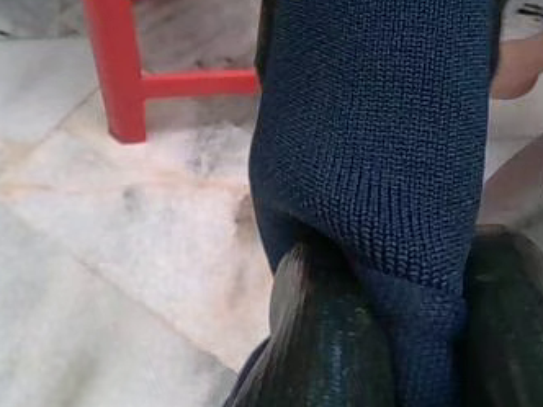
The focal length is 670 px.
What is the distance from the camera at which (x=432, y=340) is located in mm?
65

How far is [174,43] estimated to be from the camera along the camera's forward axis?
1099 millimetres

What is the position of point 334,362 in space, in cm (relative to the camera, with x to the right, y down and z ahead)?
(0.6, 1.5, 6.1)

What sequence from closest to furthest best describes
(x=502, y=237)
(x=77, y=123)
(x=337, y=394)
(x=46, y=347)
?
(x=337, y=394) → (x=502, y=237) → (x=46, y=347) → (x=77, y=123)

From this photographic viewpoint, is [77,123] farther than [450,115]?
Yes

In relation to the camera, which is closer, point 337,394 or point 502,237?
point 337,394

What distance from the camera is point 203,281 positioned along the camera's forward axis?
90.9cm

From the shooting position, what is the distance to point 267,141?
0.290 ft

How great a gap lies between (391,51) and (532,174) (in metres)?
0.343

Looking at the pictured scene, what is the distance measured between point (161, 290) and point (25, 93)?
0.373 m

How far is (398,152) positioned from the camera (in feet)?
0.238

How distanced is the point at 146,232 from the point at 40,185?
0.534 feet

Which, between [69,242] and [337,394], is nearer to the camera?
[337,394]

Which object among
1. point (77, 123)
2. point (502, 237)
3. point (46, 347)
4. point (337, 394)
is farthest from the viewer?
point (77, 123)

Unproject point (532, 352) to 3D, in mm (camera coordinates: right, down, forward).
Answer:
(24, 14, 59)

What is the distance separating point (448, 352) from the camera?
0.065 m

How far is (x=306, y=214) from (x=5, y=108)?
102.4 cm

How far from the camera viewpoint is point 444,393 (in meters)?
0.063

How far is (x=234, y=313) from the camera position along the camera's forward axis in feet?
2.923

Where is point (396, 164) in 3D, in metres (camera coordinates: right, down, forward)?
(0.014, -0.004, 0.072)

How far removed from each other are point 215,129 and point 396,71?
95.0 centimetres

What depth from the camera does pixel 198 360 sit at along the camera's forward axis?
2.822ft
